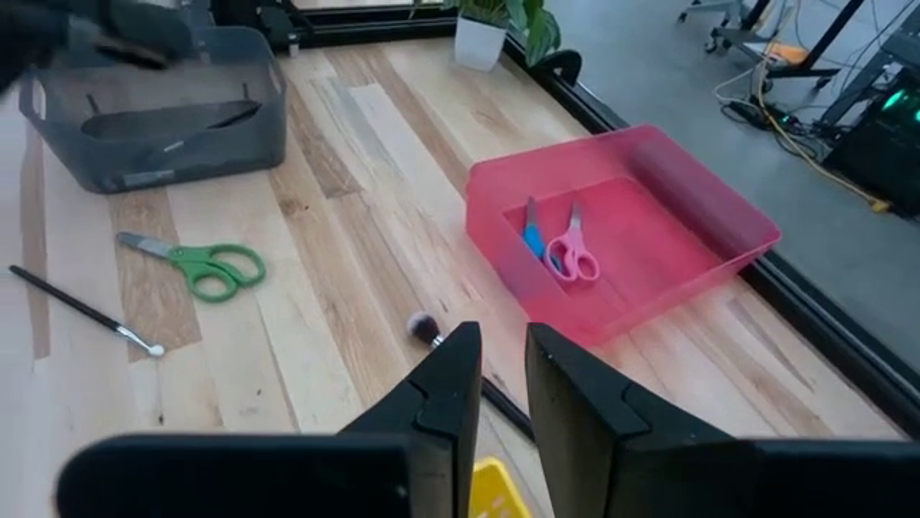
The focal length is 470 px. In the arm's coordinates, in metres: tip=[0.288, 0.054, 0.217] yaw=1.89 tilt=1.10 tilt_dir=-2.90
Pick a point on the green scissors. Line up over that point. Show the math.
Green scissors: pixel (203, 266)
Spot straight below the gripper: below the picture
Gap right in the picture: about -0.189 m
Gap up in the picture: about 0.190 m
Picture right, in the arm's axes = (cos(yaw), sin(yaw)) = (cos(1.89), sin(1.89)) = (-0.314, 0.949)
Picture up, in the arm's axes = (-sin(yaw), cos(yaw)) = (-0.949, -0.314)
Move = gap right * picture right + gap up * picture up = -0.189 * (-0.314, 0.949) + 0.190 * (-0.949, -0.314) = (-0.121, -0.239) m
Target = tip + move = (0.288, 0.054) + (-0.121, -0.239) = (0.167, -0.185) m
Distance to move = sqrt((-0.121)^2 + (-0.239)^2) = 0.268 m
Lined up to begin with (within 0.02 m)? 0.268 >= 0.02, so no
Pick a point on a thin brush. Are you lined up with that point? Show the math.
Thin brush: pixel (85, 308)
Spot straight below the gripper: below the picture
Gap right in the picture: about -0.255 m
Gap up in the picture: about 0.141 m
Picture right, in the arm's axes = (cos(yaw), sin(yaw)) = (cos(1.89), sin(1.89)) = (-0.314, 0.949)
Picture up, in the arm's axes = (-sin(yaw), cos(yaw)) = (-0.949, -0.314)
Move = gap right * picture right + gap up * picture up = -0.255 * (-0.314, 0.949) + 0.141 * (-0.949, -0.314) = (-0.054, -0.286) m
Target = tip + move = (0.288, 0.054) + (-0.054, -0.286) = (0.234, -0.232) m
Distance to move = sqrt((-0.054)^2 + (-0.286)^2) = 0.291 m
Lined up (within 0.02 m)? 0.291 >= 0.02, so no
